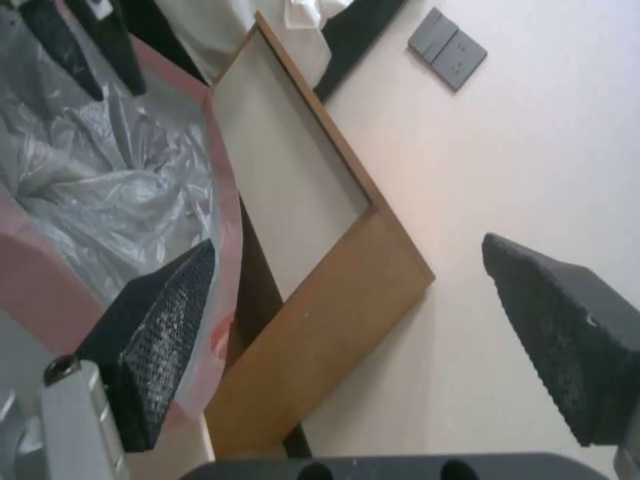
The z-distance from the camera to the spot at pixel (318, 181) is 44.4 centimetres.
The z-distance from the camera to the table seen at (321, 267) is 40.3 centimetres.
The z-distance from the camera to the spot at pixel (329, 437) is 68.3 centimetres.
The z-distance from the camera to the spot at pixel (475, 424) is 55.4 centimetres.
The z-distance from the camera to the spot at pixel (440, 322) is 62.1 centimetres.
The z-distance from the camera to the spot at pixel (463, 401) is 57.1 centimetres.
